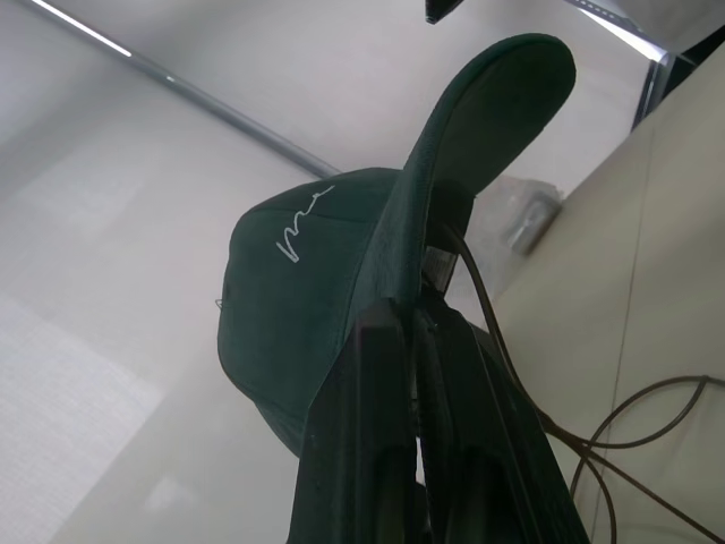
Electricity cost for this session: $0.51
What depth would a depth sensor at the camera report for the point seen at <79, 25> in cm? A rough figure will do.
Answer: roughly 89 centimeters
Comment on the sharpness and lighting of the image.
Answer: Slightly soft and hazy, with pale, cool light
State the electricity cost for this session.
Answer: $0.51
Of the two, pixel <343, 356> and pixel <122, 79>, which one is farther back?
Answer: pixel <122, 79>
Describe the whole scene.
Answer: A dark green cap with thin white script on it is held at the black gripper jaws, with its curved brim pointing toward the top of the photo. Behind it are pale, smooth surfaces, a grey metallic strip and a clear plastic-looking item. A thin dark cable loops over a cream surface on the right.
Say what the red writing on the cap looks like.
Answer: The writing is white, not red; it's a thin cursive script.
